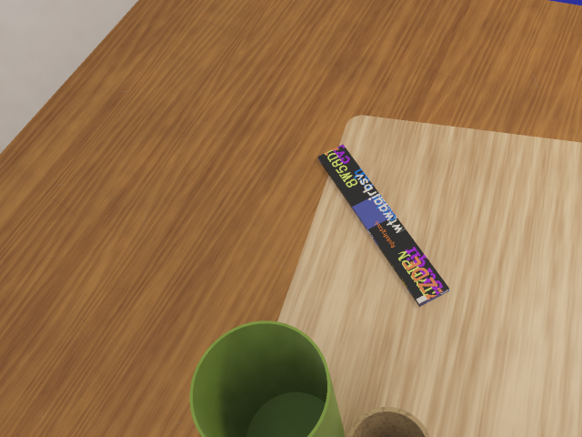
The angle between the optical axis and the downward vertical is 35°.
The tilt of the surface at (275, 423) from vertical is 90°.
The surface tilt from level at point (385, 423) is 83°.
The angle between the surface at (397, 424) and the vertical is 7°.
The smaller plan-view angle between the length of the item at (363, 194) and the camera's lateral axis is 64°.
